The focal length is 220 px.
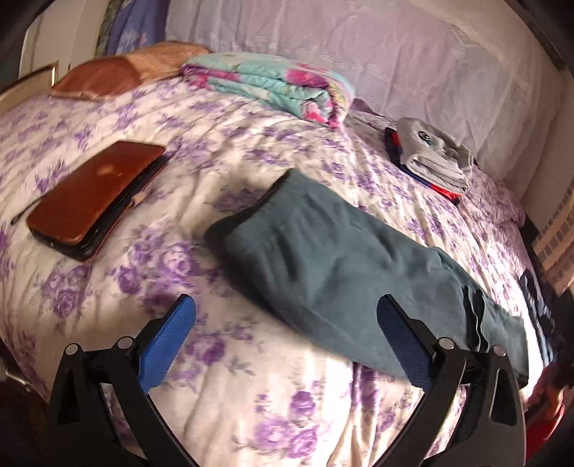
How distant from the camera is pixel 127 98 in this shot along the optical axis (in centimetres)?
27.3

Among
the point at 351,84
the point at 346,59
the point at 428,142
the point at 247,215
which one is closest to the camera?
the point at 247,215

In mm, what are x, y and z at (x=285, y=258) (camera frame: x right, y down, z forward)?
(0, 14, 136)

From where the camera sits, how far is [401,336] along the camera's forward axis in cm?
7.9

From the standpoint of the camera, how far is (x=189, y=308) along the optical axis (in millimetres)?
95

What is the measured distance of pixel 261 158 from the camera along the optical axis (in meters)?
0.26

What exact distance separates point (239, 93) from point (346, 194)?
388mm

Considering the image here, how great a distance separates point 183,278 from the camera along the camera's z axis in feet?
0.39

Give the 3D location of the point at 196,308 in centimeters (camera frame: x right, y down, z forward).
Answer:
(-4.9, 4.0, 11.0)

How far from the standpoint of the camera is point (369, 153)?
0.46m

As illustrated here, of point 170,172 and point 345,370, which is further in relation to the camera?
point 170,172

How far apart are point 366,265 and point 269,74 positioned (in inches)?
18.56

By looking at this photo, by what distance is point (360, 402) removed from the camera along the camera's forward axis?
103mm

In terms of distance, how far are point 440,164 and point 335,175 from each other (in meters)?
0.35

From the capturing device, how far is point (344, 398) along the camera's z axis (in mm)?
101

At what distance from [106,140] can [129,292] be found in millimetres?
211

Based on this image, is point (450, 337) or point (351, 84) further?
point (351, 84)

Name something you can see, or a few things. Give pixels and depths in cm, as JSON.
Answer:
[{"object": "purple-flowered bedsheet", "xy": [222, 377], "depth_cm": 8.9}, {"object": "teal fleece pants", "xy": [341, 273], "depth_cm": 15.9}, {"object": "rolled floral blanket", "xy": [273, 83], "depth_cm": 42.0}, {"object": "brown flat case", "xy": [97, 194], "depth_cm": 11.8}]
